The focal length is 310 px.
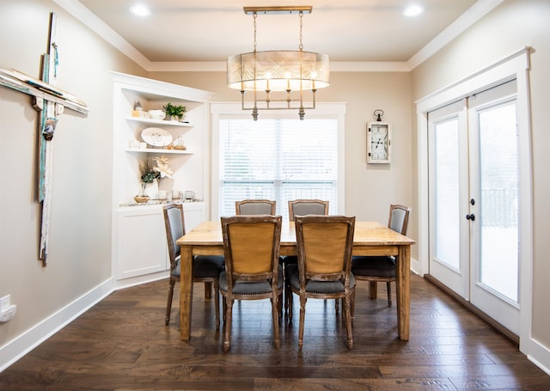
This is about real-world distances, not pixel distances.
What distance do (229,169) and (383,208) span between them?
2.14 metres

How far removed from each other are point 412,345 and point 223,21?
10.6 ft

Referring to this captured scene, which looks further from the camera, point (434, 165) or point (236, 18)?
point (434, 165)

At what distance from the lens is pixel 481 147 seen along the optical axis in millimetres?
2834

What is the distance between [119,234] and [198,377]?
6.68ft

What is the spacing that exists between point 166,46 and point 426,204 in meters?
3.63

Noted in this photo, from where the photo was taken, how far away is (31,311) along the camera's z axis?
2.26 m

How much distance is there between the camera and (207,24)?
3.10 meters

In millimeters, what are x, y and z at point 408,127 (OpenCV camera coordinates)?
(1769, -899, 4164)

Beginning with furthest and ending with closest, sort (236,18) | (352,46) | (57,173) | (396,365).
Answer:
(352,46) → (236,18) → (57,173) → (396,365)

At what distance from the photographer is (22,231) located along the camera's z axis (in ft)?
7.10

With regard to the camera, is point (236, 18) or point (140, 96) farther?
point (140, 96)

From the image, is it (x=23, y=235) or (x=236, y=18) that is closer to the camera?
(x=23, y=235)

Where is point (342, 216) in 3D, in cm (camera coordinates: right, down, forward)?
(46, 15, 213)

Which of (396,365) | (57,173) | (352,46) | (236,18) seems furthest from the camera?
(352,46)

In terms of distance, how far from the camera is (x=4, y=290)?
6.64ft

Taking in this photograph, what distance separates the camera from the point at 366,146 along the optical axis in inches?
165

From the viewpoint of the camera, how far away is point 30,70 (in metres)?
2.23

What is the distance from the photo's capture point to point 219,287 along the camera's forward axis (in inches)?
92.7

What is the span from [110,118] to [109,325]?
207 centimetres

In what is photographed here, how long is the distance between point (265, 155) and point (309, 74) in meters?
1.93

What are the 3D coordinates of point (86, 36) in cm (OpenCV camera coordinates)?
(-174, -146, 290)

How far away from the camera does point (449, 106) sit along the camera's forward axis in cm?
332
